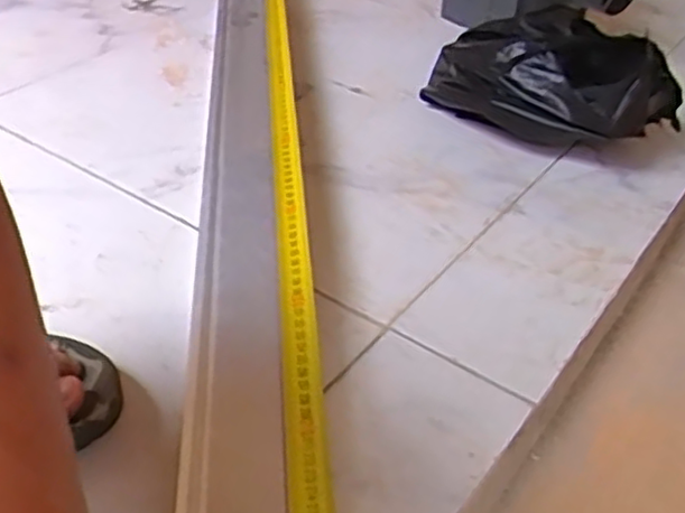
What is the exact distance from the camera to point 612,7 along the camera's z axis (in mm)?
812

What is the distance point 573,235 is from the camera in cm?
60.7

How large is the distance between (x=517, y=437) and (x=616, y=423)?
9.0cm

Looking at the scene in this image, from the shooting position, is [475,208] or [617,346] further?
[475,208]

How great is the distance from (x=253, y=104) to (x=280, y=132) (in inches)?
2.36

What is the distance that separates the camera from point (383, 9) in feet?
3.11

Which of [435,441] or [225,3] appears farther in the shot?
[225,3]

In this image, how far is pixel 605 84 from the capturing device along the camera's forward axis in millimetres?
657

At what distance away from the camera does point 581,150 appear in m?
0.68

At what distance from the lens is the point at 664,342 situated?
1.882 ft

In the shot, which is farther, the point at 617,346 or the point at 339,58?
the point at 339,58

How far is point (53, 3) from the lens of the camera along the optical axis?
3.133 ft

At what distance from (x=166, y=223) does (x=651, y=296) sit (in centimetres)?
39.1

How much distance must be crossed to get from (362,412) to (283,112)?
29.9 centimetres

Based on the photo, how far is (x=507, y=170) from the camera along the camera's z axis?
678mm

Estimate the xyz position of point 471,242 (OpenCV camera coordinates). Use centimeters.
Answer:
(10.0, -1.1, 59.2)

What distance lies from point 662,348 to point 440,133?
0.28 meters

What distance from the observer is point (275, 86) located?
0.70 m

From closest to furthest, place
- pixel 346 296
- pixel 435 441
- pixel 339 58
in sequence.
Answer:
pixel 435 441 < pixel 346 296 < pixel 339 58

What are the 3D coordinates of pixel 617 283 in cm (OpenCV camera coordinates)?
(20.3, 2.0, 56.4)

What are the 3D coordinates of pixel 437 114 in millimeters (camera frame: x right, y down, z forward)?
(93, -138, 740)

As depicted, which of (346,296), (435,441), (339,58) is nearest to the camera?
(435,441)

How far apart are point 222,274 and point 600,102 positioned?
0.36 m
